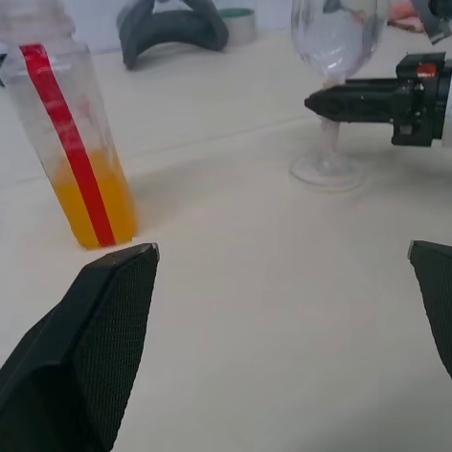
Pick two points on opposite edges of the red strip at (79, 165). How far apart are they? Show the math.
Physical size ~ 13.4 cm
Opposite edges: (30, 45), (111, 244)
Size in pixels = sqrt((111 - 30)**2 + (244 - 45)**2) = 215 px
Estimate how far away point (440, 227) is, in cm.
28.0
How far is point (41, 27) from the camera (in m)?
0.193
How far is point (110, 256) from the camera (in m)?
0.088
